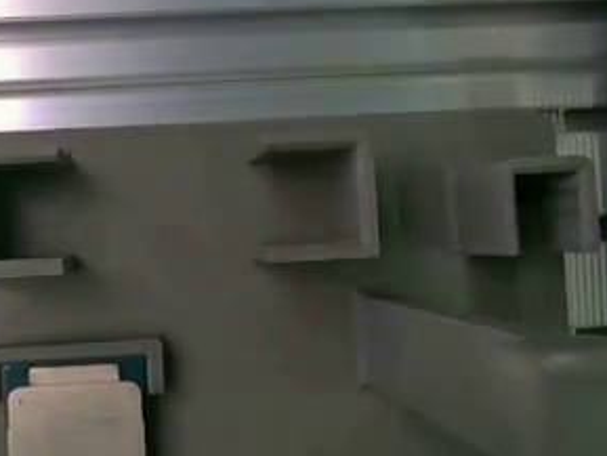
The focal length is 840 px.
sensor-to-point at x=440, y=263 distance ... 11.8 in
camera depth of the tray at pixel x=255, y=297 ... 11.2 in
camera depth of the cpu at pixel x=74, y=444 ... 10.1 in
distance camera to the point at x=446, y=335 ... 8.2 in
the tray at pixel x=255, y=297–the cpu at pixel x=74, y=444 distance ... 3.0 in
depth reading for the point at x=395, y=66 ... 11.9 in
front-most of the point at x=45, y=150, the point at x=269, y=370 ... The point at x=45, y=150
